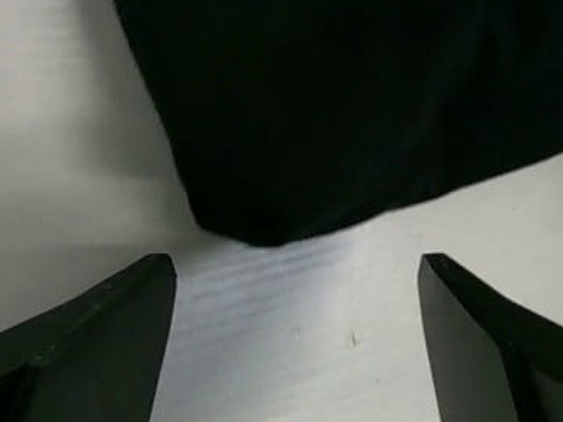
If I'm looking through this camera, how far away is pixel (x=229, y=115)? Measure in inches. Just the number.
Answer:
5.7
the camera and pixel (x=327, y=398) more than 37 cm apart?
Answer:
Nope.
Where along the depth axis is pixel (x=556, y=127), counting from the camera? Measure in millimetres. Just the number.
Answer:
188
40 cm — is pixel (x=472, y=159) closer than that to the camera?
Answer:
Yep.
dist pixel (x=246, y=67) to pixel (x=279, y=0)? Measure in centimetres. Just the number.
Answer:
1.7
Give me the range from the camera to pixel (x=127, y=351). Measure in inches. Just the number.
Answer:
4.8
